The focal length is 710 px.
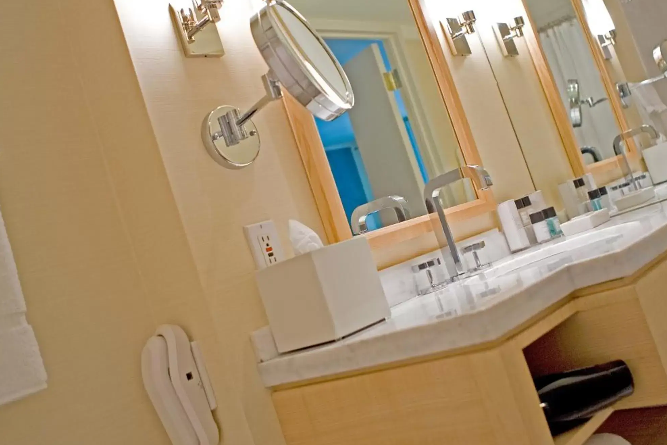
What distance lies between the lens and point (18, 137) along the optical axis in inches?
45.0

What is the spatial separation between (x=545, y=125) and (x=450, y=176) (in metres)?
1.11

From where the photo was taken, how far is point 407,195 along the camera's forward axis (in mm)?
1619

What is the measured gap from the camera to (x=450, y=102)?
1.94 m

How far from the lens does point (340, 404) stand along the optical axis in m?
1.04

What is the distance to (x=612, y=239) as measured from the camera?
128cm

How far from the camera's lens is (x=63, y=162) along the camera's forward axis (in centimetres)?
119

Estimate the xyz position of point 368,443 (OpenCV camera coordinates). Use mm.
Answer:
(50, 311, 1018)

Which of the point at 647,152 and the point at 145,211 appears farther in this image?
the point at 647,152

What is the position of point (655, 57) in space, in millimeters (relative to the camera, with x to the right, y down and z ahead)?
(1534, -783, 3303)

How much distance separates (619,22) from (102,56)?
10.2 feet

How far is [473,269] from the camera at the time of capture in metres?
1.67

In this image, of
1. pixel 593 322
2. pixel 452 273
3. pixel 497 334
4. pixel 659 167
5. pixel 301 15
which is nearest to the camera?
pixel 497 334

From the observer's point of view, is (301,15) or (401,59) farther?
(401,59)

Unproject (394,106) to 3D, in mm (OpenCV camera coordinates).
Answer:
(146, -279, 1687)

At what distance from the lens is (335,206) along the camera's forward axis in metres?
1.39

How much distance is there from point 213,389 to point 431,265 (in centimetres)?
57

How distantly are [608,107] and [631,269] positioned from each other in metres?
2.16

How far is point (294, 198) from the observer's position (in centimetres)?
134

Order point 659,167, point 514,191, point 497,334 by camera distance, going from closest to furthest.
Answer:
1. point 497,334
2. point 514,191
3. point 659,167

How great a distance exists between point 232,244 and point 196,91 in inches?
10.8

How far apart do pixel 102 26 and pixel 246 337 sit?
569mm
